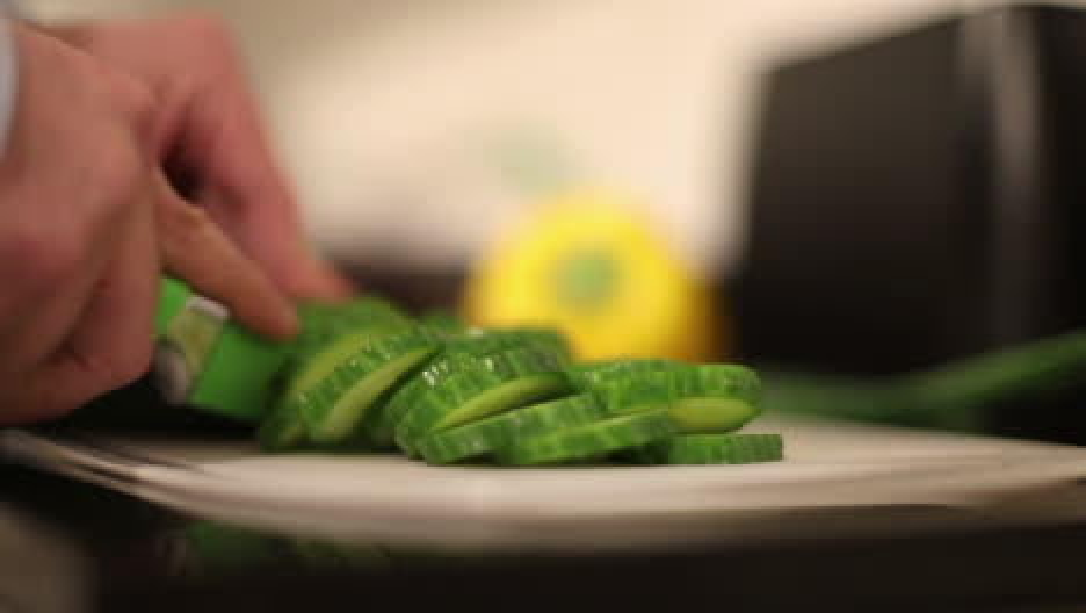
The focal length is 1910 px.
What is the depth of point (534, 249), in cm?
72.6
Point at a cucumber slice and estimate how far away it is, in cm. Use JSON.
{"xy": [509, 428], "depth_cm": 38.6}
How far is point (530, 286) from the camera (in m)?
0.721
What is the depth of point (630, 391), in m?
0.389
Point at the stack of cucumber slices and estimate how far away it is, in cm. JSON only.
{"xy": [500, 395], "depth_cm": 39.5}
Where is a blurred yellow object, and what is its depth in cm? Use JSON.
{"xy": [597, 284], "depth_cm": 70.4}
